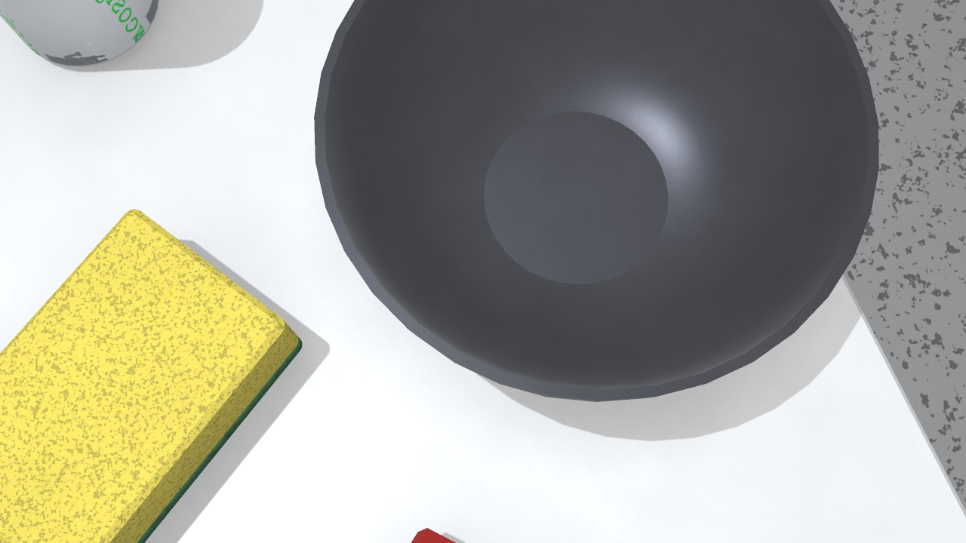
1. How far is point (434, 176) from the bowl near (598, 180)? Reply in plain English.
Point (434, 176) and the bowl near (598, 180) sit about 5.7 centimetres from each other.
2. What depth does the camera see the bowl near (598, 180) at? Reply in plain English.
The distance from the camera to the bowl near (598, 180) is 33.2 centimetres.
3. For this photo, is point (847, 277) or point (838, 372) closer to the camera? Reply in plain English.
Looking at point (847, 277) and point (838, 372), the camera sits closer to point (838, 372).
4. Point (906, 93) vs point (131, 8): is the first one nearer the camera?
no
5. distance from camera to point (434, 176)? Reply in plain English.
Looking through the camera, point (434, 176) is about 32.6 centimetres away.
